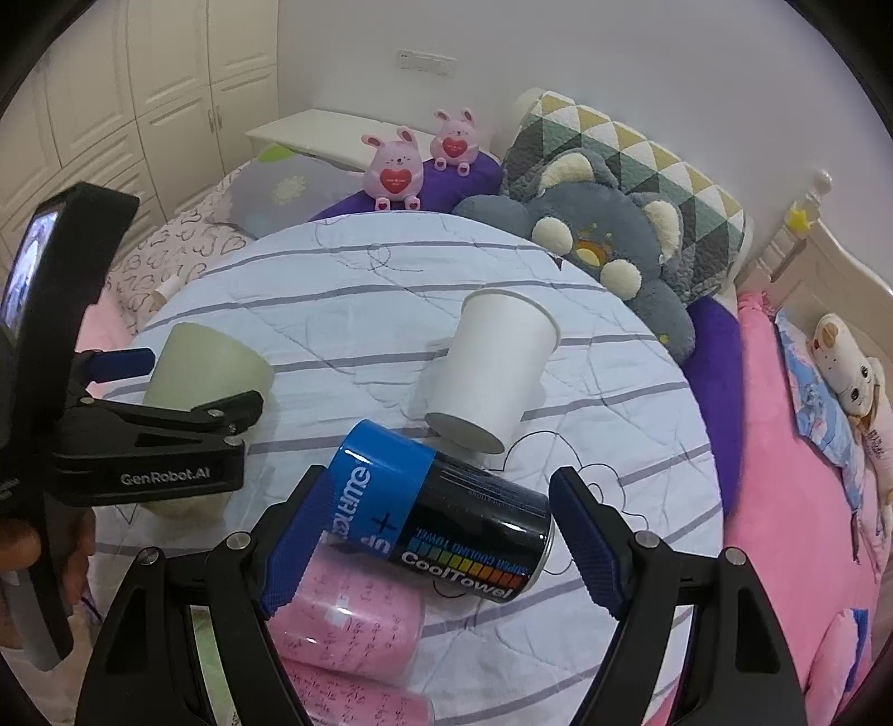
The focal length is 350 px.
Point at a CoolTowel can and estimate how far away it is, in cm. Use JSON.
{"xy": [423, 510], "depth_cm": 14.2}
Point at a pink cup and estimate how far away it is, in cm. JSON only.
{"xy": [349, 619], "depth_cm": 11.6}
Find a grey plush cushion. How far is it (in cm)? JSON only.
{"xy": [283, 187], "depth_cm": 82.7}
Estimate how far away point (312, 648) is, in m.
0.106
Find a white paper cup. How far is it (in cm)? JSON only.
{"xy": [507, 336], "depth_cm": 19.8}
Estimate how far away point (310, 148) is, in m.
0.916
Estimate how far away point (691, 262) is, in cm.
65.0
